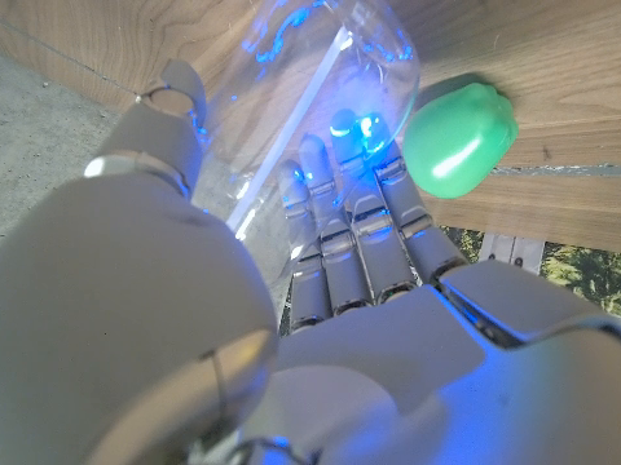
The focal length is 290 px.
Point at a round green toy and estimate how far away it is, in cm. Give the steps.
Position in the image: (461, 131)
Edge pixels: (426, 105), (490, 169)
Size in the image = √((490 − 426)² + (169 − 105)²) = 91 px
Real size ≈ 6.2 cm
Distance = focal length × real size ÷ size in the image = 290 × 6.2 ÷ 91 = 19.8 cm
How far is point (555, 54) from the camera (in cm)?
16.2
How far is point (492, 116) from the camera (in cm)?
18.4
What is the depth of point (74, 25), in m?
0.326
